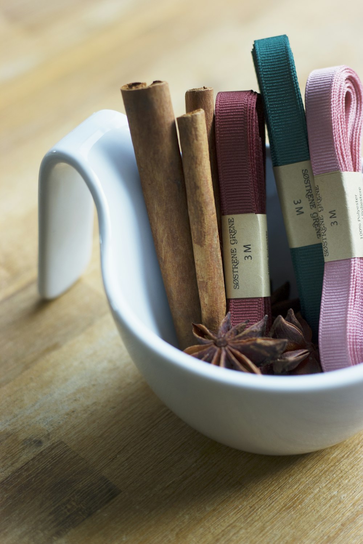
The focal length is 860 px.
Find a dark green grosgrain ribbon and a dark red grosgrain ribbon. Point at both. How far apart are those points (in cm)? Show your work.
Dark green grosgrain ribbon: pixel (289, 153), depth: about 24.4 cm
Dark red grosgrain ribbon: pixel (241, 174), depth: about 24.1 cm
Difference in the image plane: about 1.5 cm
Depth difference = 24.4 - 24.1 = 0.3 cm
Distance = sqrt(difference in the image plane^2 + depth difference^2) = sqrt(1.5^2 + 0.3^2) = 1.5 cm
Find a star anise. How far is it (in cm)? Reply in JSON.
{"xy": [237, 345], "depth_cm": 22.7}
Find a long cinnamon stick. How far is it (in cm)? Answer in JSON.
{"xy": [164, 198], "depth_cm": 23.8}
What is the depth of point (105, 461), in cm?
24.4
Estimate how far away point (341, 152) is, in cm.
23.7
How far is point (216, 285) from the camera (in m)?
0.24
